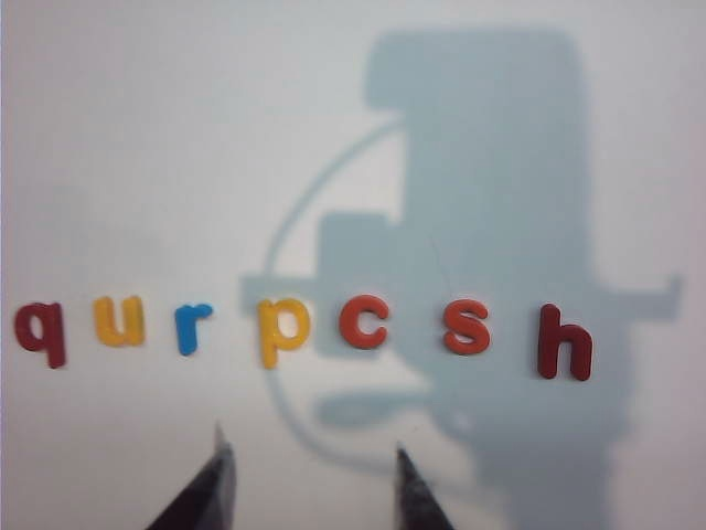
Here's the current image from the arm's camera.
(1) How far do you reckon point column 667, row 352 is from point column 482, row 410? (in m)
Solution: About 0.081 m.
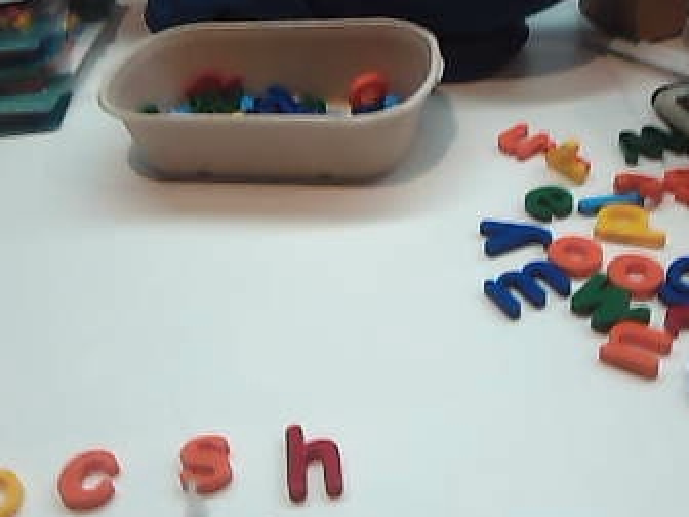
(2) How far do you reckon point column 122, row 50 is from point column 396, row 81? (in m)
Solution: About 0.234 m.
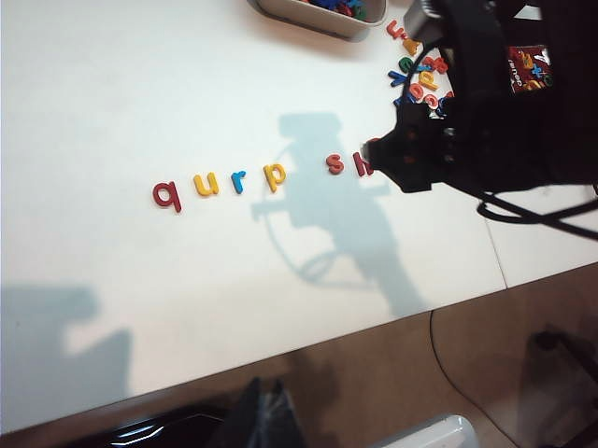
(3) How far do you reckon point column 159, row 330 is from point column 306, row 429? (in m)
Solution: About 0.920 m.
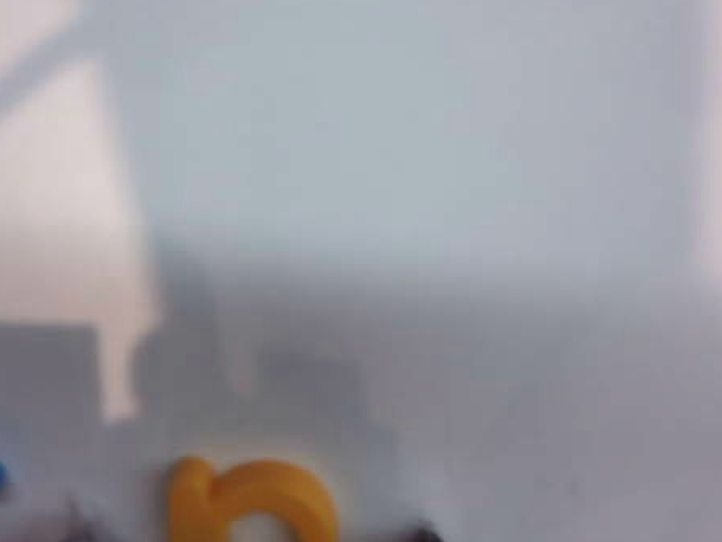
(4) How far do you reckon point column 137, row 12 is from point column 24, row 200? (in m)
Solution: About 0.027 m.
